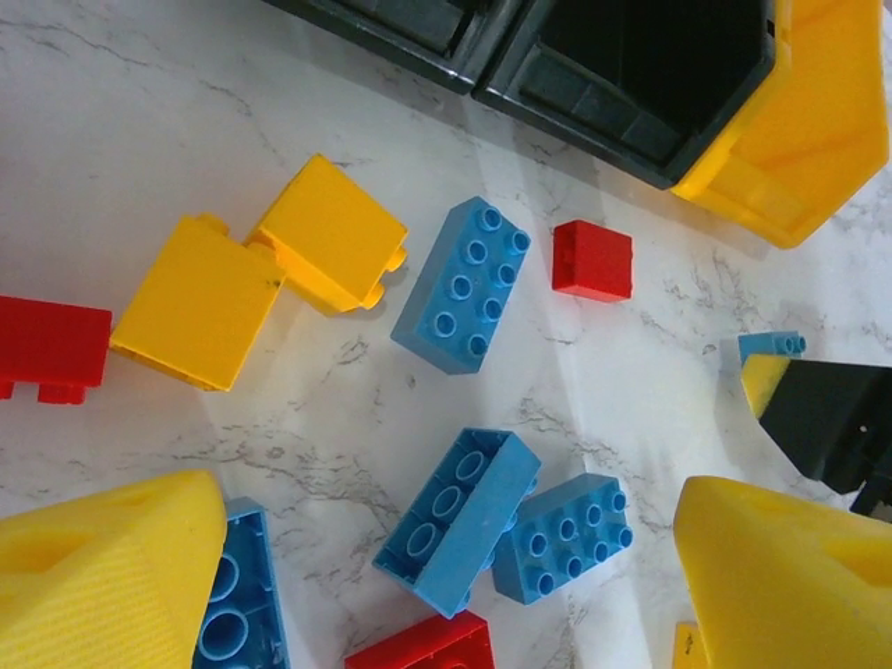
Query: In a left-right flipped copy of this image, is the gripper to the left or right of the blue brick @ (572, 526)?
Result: Right
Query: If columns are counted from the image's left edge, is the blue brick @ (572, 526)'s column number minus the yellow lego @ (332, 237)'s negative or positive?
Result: Positive
